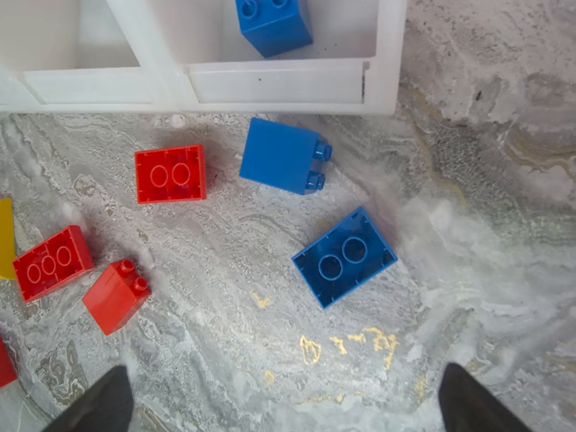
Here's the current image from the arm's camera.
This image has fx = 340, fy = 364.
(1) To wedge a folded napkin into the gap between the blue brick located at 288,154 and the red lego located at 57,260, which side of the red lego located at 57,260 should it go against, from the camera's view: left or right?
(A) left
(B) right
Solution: (B)
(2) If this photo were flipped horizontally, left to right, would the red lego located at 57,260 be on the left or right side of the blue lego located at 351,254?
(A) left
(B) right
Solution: (B)
